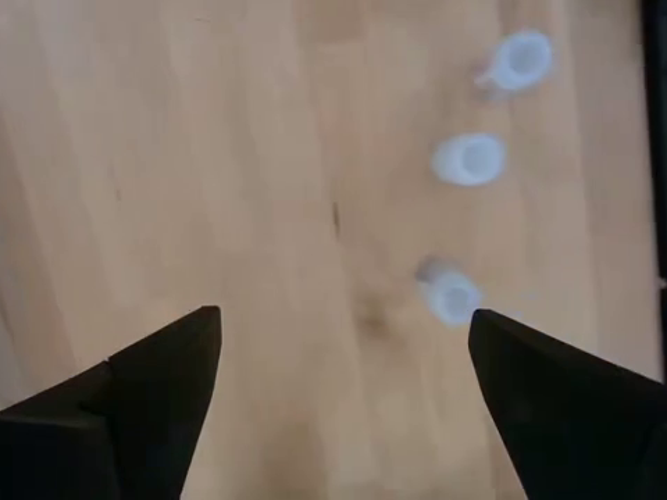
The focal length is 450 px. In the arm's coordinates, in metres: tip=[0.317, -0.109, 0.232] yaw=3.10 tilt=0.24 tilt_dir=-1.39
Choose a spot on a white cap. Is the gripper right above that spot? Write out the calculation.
White cap: pixel (470, 157)
Spot straight below the gripper: (336, 242)
Offset right in the image ≈ 0.082 m
Offset up in the image ≈ 0.058 m
Image right, in the arm's axes = (cos(yaw), sin(yaw)) = (cos(3.10), sin(3.10)) = (-0.999, 0.042)
Image up, in the arm's axes = (-sin(yaw), cos(yaw)) = (-0.042, -0.999)
Move = offset right · image right + offset up · image up = 0.082 · (-0.999, 0.042) + 0.058 · (-0.042, -0.999) = (-0.084, -0.054) m
Goal = tip + move = (0.317, -0.109) + (-0.084, -0.054) = (0.233, -0.163) m
Length of the move = √((-0.084)² + (-0.054)²) = 0.100 m
Lined up (within 0.02 m)? 0.100 ≥ 0.02, so no
